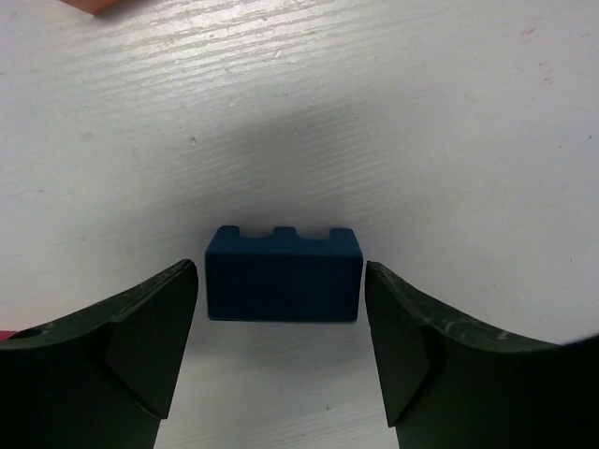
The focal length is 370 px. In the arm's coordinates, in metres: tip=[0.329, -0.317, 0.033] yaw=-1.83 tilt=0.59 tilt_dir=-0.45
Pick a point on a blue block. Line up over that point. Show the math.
Blue block: at (284, 276)
Spot straight below the gripper: (279, 269)
Gap right in the picture ≈ 0.000 m
Gap up in the picture ≈ 0.002 m
Picture right, in the arm's axes = (cos(yaw), sin(yaw)) = (cos(-1.83), sin(-1.83)) = (-0.256, -0.967)
Picture up, in the arm's axes = (-sin(yaw), cos(yaw)) = (0.967, -0.256)
Move = gap right * picture right + gap up * picture up = 0.000 * (-0.256, -0.967) + 0.002 * (0.967, -0.256) = (0.002, -0.001) m
New position = tip + move = (0.329, -0.317) + (0.002, -0.001) = (0.331, -0.318) m
Length of the move = sqrt(0.002^2 + (-0.001)^2) = 0.002 m
Lined up before the move (within 0.02 m)? 0.002 < 0.02, so yes
